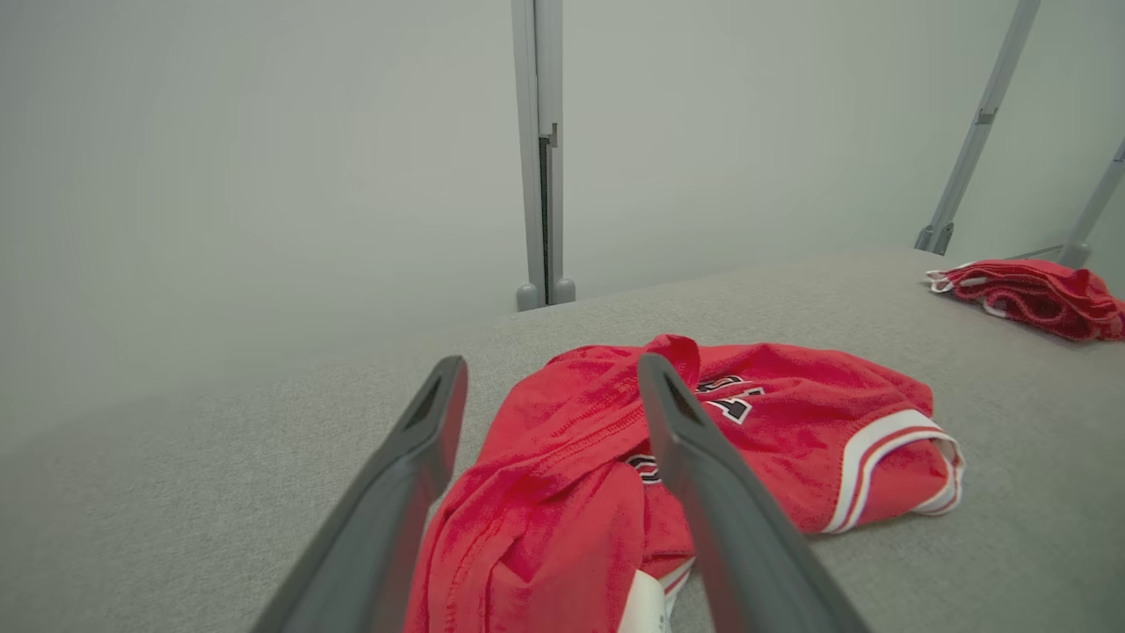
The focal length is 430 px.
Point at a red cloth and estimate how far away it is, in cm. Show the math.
Pixel: (1037, 293)
Endpoints: (1022, 322), (1034, 260)
Size in the image = sqrt((1034 - 1022)^2 + (322 - 260)^2) = 63 px
Real size: about 5.9 cm
Depth = focal length * real size / size in the image = 430 * 5.9 / 63 = 40.3 cm
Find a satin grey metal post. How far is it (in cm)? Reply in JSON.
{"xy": [935, 236], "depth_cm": 105.8}
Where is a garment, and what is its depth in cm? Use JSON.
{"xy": [560, 512], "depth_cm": 19.5}
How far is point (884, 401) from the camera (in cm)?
25.0
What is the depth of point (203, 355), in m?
0.658
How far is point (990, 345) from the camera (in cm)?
37.1
